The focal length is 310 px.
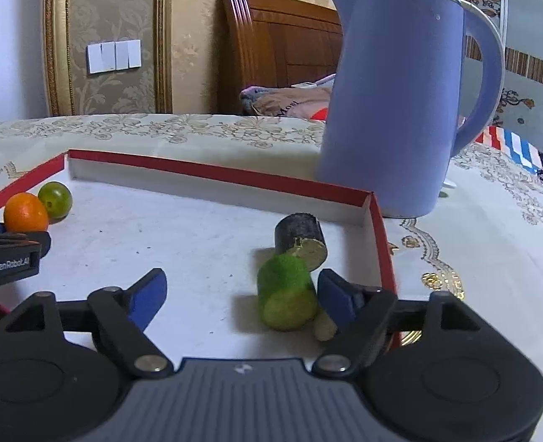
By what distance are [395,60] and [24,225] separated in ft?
1.113

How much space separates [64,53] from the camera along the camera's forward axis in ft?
2.057

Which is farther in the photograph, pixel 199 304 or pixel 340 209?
pixel 340 209

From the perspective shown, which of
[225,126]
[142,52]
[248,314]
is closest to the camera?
[248,314]

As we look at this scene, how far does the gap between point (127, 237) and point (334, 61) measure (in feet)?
4.889

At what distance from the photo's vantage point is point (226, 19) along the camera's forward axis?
1.005 m

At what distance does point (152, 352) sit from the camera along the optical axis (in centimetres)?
6.1

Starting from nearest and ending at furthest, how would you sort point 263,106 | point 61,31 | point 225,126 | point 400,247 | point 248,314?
1. point 248,314
2. point 400,247
3. point 225,126
4. point 61,31
5. point 263,106

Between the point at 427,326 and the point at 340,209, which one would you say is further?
the point at 340,209

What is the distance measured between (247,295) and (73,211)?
0.603ft

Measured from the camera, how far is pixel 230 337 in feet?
0.551

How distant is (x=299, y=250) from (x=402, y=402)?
0.151 meters

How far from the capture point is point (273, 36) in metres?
1.090

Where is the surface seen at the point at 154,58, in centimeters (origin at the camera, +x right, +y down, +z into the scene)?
(-37.1, -52.1, 85.2)

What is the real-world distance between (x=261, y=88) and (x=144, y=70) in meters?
0.421

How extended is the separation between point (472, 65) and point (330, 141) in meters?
3.296

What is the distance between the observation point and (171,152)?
0.377m

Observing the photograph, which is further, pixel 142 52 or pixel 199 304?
pixel 142 52

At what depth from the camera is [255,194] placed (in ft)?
0.890

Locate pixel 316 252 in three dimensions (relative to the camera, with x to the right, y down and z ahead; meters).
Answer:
(0.029, 0.020, 0.203)

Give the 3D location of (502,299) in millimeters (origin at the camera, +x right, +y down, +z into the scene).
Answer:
(194, 68, 202)

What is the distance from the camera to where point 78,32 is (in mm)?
632

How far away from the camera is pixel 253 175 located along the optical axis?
0.873 feet
